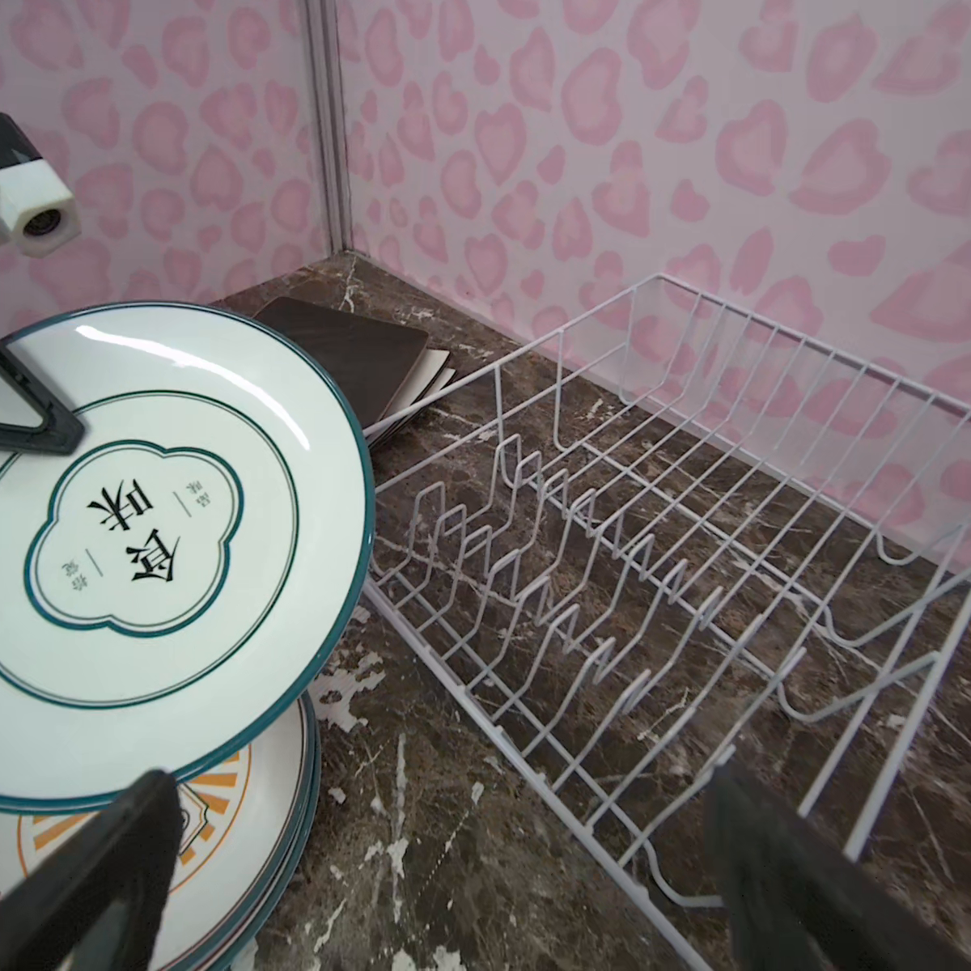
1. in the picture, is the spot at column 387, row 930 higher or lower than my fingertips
lower
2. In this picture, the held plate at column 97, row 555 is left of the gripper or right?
left
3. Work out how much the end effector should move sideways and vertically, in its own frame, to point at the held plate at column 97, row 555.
left: 138 mm; down: 36 mm
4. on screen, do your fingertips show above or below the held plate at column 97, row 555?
below
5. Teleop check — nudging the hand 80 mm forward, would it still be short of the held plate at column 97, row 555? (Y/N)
Y
